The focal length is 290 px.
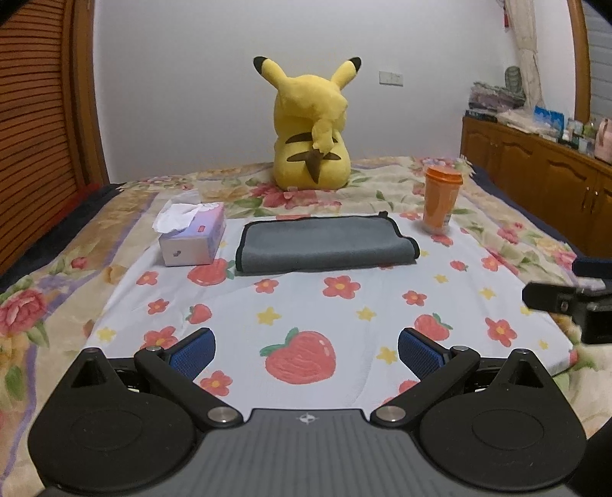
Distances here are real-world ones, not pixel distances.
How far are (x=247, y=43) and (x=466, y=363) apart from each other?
1.85 metres

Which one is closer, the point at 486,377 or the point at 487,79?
the point at 486,377

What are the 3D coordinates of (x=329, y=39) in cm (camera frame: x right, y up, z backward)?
(12.2, 136.7, -132.4)

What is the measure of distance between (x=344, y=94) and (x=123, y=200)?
1420 mm

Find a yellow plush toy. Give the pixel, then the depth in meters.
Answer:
[312,130], 0.708 meters

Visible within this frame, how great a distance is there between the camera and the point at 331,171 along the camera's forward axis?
0.77 m

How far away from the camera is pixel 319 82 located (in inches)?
26.93

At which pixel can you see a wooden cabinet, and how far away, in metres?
[536, 168], 1.086 metres

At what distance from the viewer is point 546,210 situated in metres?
1.07

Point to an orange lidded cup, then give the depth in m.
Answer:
[440,199], 0.507 m

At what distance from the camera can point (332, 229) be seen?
0.54m

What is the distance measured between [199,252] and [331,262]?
215 mm

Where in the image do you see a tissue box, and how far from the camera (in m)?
(191, 237), 0.428 m

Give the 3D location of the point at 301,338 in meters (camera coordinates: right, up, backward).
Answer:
(-0.010, -0.085, -0.323)

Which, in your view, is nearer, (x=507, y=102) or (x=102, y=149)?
(x=507, y=102)

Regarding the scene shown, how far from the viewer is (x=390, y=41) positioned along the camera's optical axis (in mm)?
1340

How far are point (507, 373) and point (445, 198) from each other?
50.4 cm

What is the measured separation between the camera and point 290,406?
0.808 ft

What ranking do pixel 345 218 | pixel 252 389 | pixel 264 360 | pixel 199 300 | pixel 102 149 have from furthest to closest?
pixel 102 149 > pixel 345 218 > pixel 199 300 > pixel 264 360 > pixel 252 389

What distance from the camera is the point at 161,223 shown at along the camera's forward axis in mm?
432

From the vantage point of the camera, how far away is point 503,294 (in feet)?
1.23
